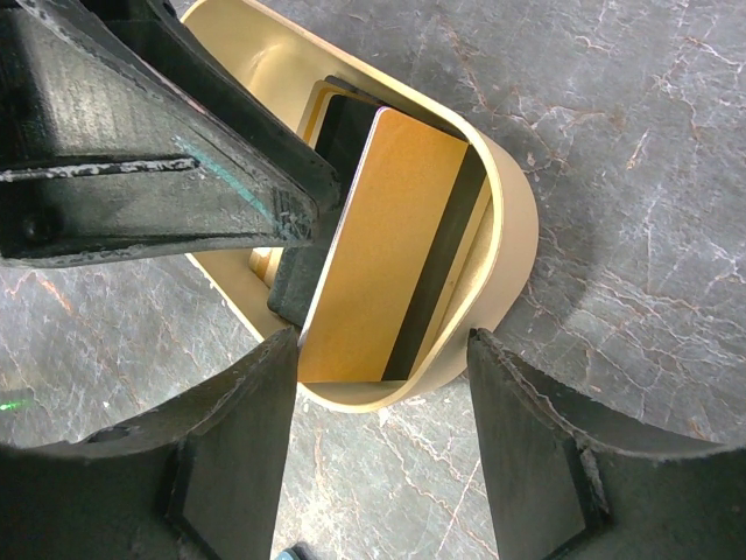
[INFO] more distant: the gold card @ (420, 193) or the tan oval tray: The tan oval tray.
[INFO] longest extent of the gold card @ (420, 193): 8.6 cm.
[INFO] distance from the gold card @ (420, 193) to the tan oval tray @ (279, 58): 13.3 cm.
